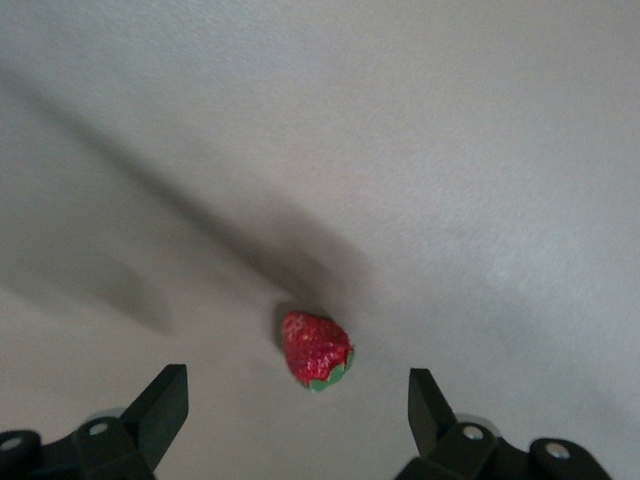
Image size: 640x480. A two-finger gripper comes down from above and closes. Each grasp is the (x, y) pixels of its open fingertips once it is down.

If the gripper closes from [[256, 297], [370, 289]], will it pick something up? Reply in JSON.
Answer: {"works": false, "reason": "misses"}

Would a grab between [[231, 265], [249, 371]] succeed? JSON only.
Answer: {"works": false, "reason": "misses"}

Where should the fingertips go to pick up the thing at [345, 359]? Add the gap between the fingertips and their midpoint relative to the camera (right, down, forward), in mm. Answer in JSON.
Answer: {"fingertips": [[263, 350], [372, 340]], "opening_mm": 53, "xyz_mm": [-3, 49, 187]}

